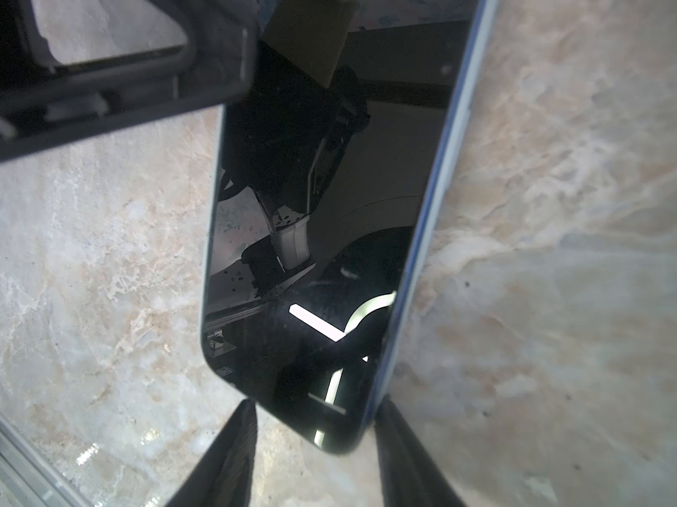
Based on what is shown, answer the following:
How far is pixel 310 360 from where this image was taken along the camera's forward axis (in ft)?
0.340

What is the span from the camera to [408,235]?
86mm

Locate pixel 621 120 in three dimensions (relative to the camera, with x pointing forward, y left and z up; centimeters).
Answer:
(7.1, -6.4, 2.8)

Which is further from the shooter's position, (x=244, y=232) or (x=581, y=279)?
(x=244, y=232)

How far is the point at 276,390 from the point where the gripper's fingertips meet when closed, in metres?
0.023

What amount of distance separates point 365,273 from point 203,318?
3.00 inches

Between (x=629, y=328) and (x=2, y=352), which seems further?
(x=2, y=352)

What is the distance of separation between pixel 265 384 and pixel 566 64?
0.424 feet

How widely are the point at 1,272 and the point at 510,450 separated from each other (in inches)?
12.29

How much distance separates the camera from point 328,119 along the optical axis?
89 mm

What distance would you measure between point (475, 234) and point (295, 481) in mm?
118

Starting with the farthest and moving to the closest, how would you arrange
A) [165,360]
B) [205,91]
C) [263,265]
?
[165,360] → [263,265] → [205,91]

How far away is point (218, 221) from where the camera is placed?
0.110 meters

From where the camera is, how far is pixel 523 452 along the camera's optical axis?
0.291ft

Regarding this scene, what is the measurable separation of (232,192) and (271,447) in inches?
4.05

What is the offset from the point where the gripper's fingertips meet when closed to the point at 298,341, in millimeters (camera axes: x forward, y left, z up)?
(11, 6, 20)

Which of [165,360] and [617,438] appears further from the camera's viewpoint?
[165,360]

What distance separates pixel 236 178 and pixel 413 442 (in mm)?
96

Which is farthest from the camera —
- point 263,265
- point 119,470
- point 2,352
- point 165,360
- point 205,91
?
point 2,352

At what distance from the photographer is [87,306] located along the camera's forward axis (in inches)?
6.04

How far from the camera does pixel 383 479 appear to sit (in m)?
0.087

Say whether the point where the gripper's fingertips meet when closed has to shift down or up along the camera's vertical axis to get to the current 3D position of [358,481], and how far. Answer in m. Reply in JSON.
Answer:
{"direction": "down", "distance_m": 0.031}

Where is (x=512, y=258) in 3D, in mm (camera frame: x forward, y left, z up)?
(82, -47, -1)

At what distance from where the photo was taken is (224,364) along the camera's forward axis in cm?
11.9

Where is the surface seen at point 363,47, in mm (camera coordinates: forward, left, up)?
(83, -7, 56)

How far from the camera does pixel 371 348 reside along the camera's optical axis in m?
0.095

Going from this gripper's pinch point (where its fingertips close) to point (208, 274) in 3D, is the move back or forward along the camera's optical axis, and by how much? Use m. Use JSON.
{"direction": "forward", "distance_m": 0.023}
